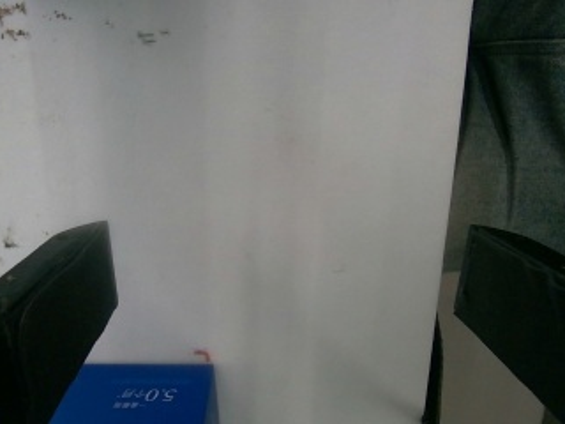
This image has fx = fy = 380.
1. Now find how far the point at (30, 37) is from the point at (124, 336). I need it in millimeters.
180 millimeters
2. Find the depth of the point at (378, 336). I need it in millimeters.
249 millimeters
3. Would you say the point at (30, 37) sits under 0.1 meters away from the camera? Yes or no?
No
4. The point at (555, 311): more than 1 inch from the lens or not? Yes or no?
Yes
